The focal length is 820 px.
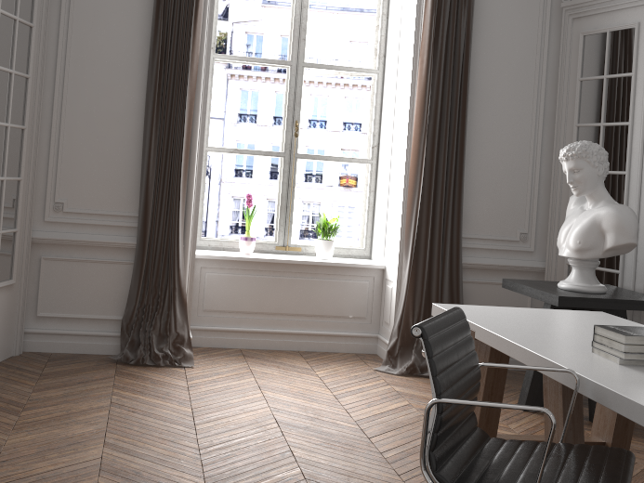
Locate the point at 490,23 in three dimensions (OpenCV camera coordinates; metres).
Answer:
(1.26, -1.63, 6.08)

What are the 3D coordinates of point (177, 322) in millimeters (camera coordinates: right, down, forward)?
(-984, 548, 5607)

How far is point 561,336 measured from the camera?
11.2 ft

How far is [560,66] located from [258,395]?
3.28 metres

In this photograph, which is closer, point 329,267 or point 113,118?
point 113,118

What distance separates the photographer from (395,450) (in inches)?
166

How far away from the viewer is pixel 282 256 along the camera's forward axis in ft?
21.0

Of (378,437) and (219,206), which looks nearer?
(378,437)

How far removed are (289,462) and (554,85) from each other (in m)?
3.72

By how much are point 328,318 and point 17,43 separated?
3.02 metres

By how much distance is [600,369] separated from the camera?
2840 millimetres

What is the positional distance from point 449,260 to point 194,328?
194 centimetres

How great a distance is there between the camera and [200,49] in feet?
18.4

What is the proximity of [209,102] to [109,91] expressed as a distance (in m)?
0.99

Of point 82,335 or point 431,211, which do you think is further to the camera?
point 431,211

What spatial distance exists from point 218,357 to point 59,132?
76.1 inches

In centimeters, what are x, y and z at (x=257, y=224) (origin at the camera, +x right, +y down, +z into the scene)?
(-74, -20, 943)

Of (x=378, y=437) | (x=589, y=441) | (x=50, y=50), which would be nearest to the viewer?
(x=589, y=441)

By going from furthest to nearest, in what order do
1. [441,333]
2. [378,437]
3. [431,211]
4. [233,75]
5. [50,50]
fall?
[233,75] > [431,211] > [50,50] > [378,437] > [441,333]

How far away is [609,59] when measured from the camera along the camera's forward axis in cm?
573

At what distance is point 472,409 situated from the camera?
2752 millimetres

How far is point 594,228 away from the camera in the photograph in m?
4.98

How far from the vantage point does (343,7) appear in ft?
30.7
